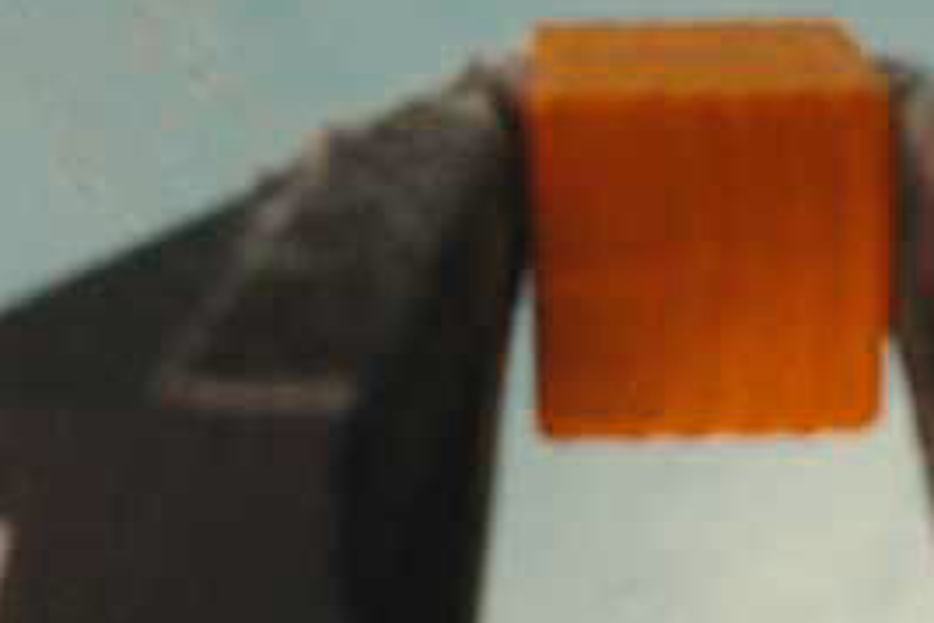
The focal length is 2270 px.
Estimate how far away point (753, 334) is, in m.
0.14
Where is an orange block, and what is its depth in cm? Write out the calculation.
Pixel: (715, 155)
Endpoints: (708, 22), (715, 428)
Span in the image = sqrt((715 - 708)^2 + (428 - 22)^2) = 406 px
True span: about 2.7 cm
Depth = focal length * true span / span in the image = 2270 * 2.7 / 406 = 15.1 cm
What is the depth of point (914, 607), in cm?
37.7
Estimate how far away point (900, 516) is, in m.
0.38
